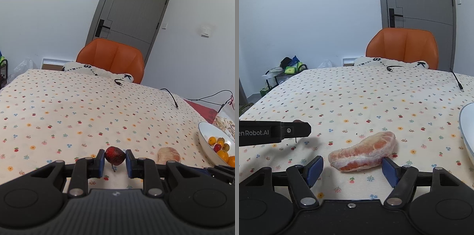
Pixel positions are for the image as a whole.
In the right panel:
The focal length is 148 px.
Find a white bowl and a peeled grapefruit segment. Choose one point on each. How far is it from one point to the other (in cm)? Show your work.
White bowl: pixel (469, 120), depth ≈ 17.5 cm
Peeled grapefruit segment: pixel (363, 151), depth ≈ 15.5 cm
Difference across the image ≈ 17.5 cm
Depth difference = 17.5 - 15.5 = 2.0 cm
Distance = √(difference across the image² + depth difference²) = √(17.5² + 2.0²) = 17.6 cm
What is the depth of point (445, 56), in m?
1.356
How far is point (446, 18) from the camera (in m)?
1.075
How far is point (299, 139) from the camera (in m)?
0.219
